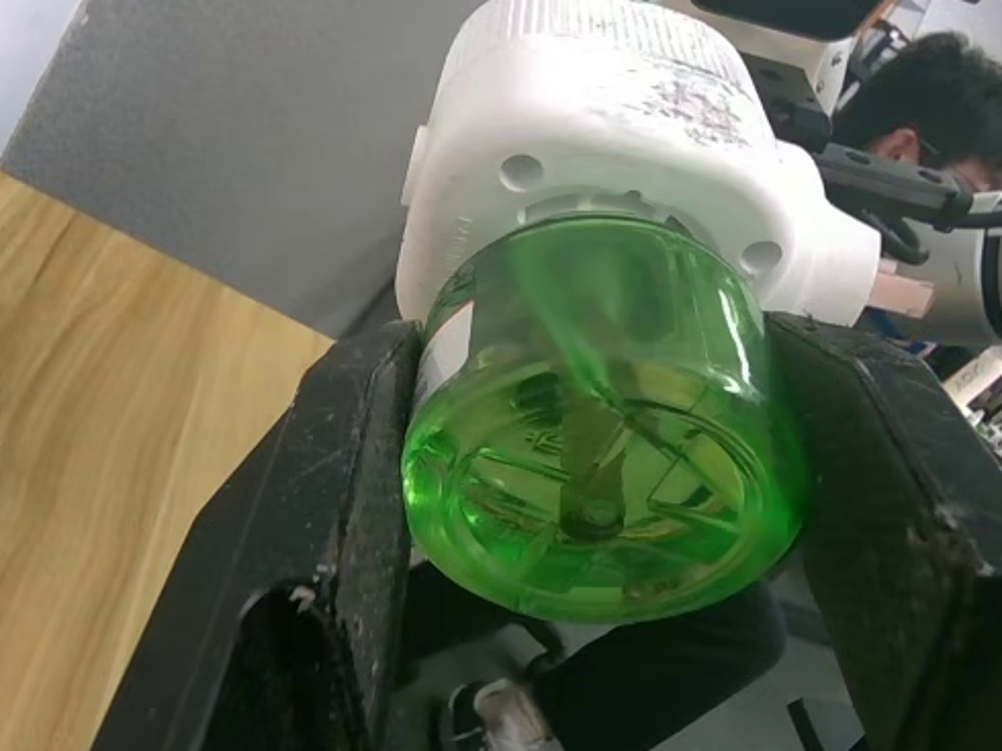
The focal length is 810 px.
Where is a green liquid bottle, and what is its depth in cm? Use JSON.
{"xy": [604, 471], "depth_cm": 8.3}
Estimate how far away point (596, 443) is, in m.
0.081
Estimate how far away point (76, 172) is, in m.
0.742
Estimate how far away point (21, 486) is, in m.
0.347
